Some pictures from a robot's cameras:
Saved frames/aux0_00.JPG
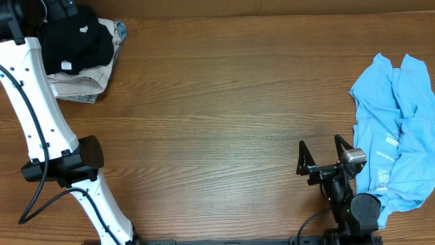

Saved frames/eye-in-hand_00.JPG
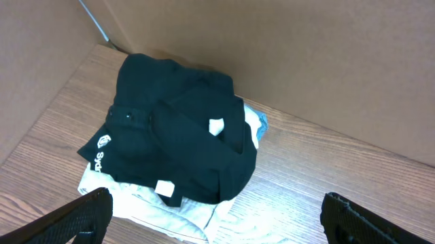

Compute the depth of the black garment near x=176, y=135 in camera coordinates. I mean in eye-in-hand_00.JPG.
Estimated at 32.2 centimeters.
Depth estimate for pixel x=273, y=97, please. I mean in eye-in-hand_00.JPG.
About 46.5 centimeters from the camera.
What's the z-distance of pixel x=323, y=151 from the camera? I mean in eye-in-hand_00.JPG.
48.7 centimeters or so.
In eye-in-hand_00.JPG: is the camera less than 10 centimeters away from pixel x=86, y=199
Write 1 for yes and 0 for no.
1
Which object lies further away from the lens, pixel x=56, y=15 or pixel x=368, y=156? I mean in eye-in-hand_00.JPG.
Pixel x=368, y=156.
